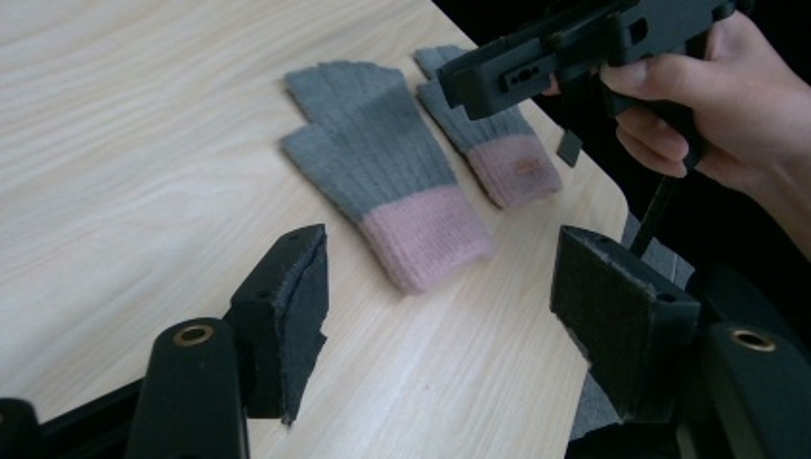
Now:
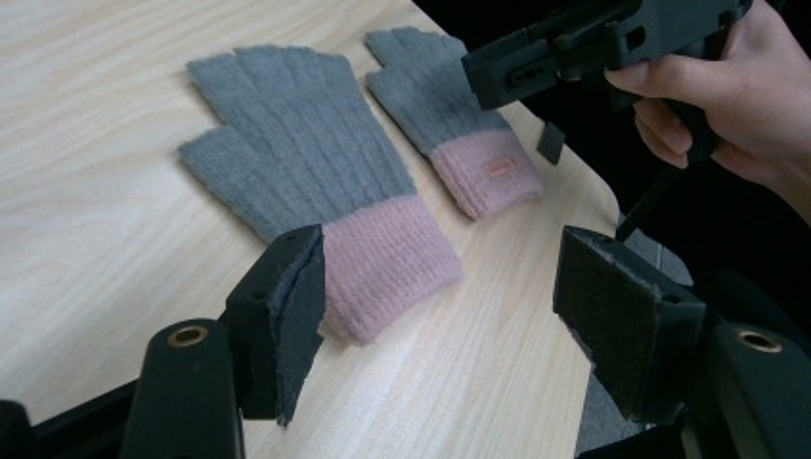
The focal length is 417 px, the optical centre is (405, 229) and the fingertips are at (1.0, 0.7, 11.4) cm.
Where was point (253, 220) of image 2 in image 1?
[336, 197]
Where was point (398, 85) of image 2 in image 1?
[442, 94]
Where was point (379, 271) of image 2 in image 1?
[430, 240]
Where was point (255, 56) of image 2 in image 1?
[333, 69]
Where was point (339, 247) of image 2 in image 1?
[401, 220]
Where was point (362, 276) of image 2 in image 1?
[418, 243]
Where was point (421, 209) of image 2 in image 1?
[461, 196]
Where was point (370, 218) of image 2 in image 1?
[422, 201]
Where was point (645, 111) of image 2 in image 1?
[633, 121]
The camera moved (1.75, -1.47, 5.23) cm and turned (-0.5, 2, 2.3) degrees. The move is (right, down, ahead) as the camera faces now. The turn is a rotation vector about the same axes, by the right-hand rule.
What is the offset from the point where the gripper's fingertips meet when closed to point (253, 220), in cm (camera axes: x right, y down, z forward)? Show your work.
Match in image 1: (336, 197)
Lens distortion: small
With the camera's turn undone = (336, 197) rotated by (0.5, -2, -2.3) degrees = (320, 196)
Shift in x = 320 - 253 = 67 px
Pixels from centre = 320 - 405 = -85 px
Depth = (focal length * move right - pixels from centre * move ahead) / shift = (417 * 1.75 - (-85) * 5.23) / 67 = (729.75 - (-444.55)) / 67 = 1174.3 / 67 = 17.5 cm
Right of the camera = (x - centre x) * depth / focal length = (253 - 405) * 17.5 / 417 = -6.4 cm
Down from the camera = (y - centre y) * depth / focal length = (220 - 229) * 17.5 / 417 = -0.4 cm
Offset = (right, down, depth) - fingertips = (-6.4, -0.4, 17.5) - (1.0, 0.7, 11.4) = (-7.4, -1.1, 6.1) cm
Between the fingers? no
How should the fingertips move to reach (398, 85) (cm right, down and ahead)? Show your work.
Match in image 1: (442, 94)
Lens distortion: small
With the camera's turn undone = (442, 94) rotated by (0.5, -2, -2.3) degrees = (422, 89)
Shift in x = 422 - 398 = 24 px
Pixels from centre = 422 - 405 = 17 px
Depth = (focal length * move right - pixels from centre * move ahead) / shift = (417 * 1.75 - 17 * 5.23) / 24 = (729.75 - 88.91) / 24 = 640.84 / 24 = 26.7 cm
Right of the camera = (x - centre x) * depth / focal length = (398 - 405) * 26.7 / 417 = -0.4 cm
Down from the camera = (y - centre y) * depth / focal length = (85 - 229) * 26.7 / 417 = -9.2 cm
Offset = (right, down, depth) - fingertips = (-0.4, -9.2, 26.7) - (1.0, 0.7, 11.4) = (-1.4, -9.9, 15.3) cm
Between the fingers? no
